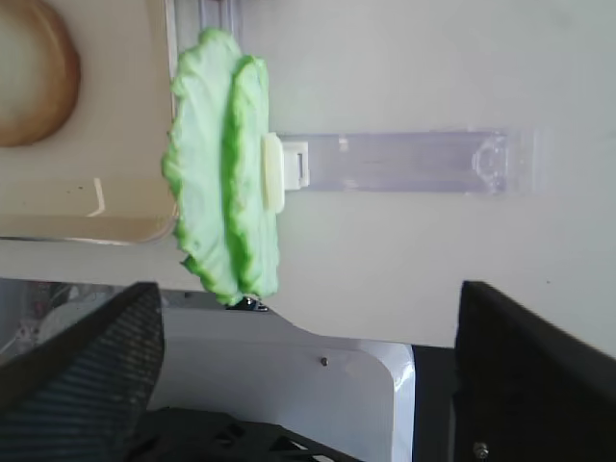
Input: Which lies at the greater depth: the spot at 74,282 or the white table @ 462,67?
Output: The spot at 74,282, by depth.
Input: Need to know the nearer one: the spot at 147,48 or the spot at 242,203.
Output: It looks like the spot at 242,203 is nearer.
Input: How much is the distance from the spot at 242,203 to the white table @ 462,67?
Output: Around 0.150 meters, point to point.
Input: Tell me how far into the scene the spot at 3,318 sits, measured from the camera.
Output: 1.090 meters.
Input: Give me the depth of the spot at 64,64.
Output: I'd estimate 0.280 meters.
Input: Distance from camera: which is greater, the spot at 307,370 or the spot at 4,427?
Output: My answer is the spot at 307,370.
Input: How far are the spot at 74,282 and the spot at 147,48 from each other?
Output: Estimated: 0.169 meters.
